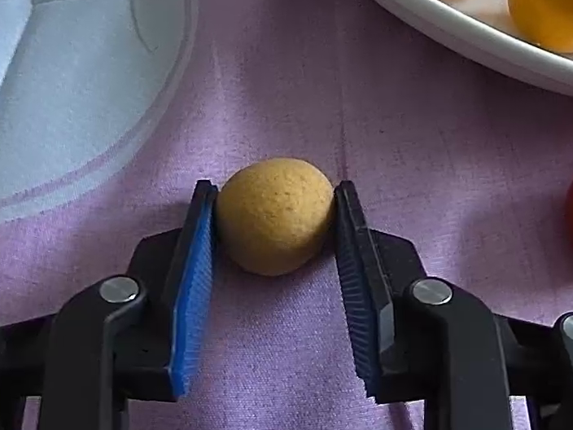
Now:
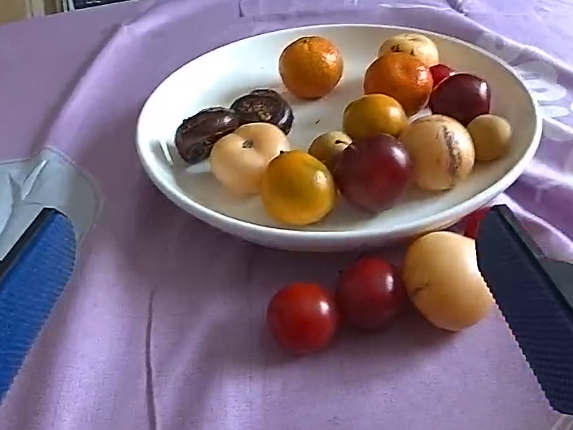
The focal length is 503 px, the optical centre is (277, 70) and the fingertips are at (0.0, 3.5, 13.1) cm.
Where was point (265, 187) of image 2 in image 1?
out of view
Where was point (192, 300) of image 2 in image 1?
[417, 155]
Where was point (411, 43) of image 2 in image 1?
out of view
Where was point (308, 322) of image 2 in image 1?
out of view
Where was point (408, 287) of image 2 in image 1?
out of view
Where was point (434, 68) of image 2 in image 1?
out of view
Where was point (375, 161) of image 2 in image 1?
out of view
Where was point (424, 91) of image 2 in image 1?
out of view
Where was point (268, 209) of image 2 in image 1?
[515, 18]
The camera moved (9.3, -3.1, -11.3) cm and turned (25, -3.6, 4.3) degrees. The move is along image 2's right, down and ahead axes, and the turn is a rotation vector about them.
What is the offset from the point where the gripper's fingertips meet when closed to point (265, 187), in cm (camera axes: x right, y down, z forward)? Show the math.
In image 1: out of view, so can't triangulate
Depth by eye ~ 24.7 cm
Right of the camera ~ -0.6 cm
Down from the camera ~ 5.9 cm
From the fingertips = (right, down, depth) - fingertips = (-0.6, 5.9, 24.7) - (0.0, 3.5, 13.1) = (-0.6, 2.4, 11.6) cm
Would the fingertips close on that exact spot? no
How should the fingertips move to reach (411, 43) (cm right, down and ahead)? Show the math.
In image 1: out of view, so can't triangulate
Depth by eye ~ 35.8 cm
Right of the camera ~ 9.8 cm
Down from the camera ~ -2.0 cm
From the fingertips = (right, down, depth) - fingertips = (9.8, -2.0, 35.8) - (0.0, 3.5, 13.1) = (9.8, -5.5, 22.7) cm
Would the fingertips close on that exact spot? no
